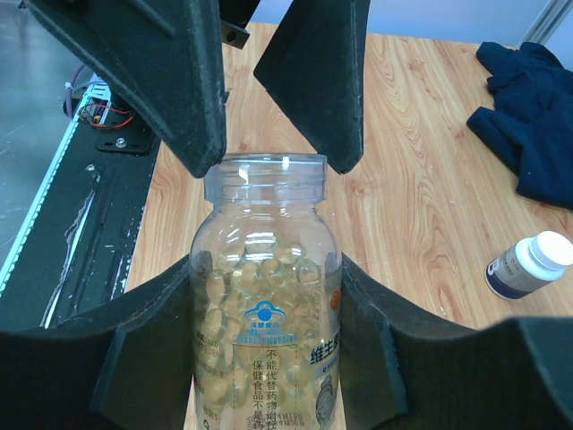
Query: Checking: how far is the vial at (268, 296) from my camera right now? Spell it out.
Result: ninety-seven millimetres
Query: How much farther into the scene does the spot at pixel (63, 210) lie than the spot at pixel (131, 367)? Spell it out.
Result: three hundred thirty-six millimetres
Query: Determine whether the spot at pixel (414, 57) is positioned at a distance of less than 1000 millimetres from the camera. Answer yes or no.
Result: yes
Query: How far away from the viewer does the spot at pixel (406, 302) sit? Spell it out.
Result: eighty-nine millimetres
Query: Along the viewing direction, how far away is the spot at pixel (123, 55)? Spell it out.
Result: one hundred millimetres
